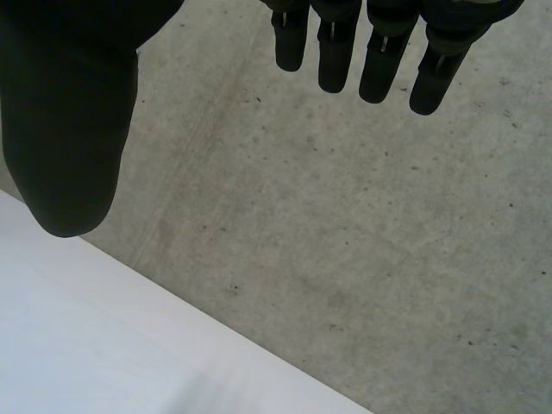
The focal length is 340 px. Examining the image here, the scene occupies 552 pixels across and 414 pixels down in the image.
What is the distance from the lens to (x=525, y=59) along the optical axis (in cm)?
59.9

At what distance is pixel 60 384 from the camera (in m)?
0.36

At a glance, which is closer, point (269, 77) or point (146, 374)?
point (146, 374)

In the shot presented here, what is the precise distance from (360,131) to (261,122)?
189 mm

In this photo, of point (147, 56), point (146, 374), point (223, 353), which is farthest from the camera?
point (147, 56)

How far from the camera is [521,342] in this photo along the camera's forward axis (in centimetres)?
61.0

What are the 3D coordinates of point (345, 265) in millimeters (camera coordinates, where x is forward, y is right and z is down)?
(648, 138, 116)

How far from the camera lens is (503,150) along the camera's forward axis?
1.990 ft

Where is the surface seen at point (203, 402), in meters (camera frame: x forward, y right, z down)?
(0.443, -0.092, 0.261)

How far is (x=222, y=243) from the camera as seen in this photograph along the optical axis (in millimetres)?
679

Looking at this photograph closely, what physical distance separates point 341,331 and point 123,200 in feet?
1.68

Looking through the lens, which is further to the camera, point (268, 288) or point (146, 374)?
point (268, 288)

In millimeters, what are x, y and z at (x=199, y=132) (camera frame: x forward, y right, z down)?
(680, -147, -144)

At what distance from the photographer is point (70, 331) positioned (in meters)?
0.44

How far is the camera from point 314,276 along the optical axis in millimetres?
657

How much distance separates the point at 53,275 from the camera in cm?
53.9

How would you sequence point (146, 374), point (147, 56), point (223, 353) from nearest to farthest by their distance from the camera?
point (146, 374), point (223, 353), point (147, 56)

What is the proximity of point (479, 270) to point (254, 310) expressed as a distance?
42.8 cm

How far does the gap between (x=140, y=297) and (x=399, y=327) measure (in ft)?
1.59

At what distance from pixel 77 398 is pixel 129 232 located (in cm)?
38.9

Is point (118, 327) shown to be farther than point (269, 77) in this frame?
No

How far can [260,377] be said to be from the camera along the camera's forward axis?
56.5 centimetres

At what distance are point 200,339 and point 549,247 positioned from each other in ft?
2.10
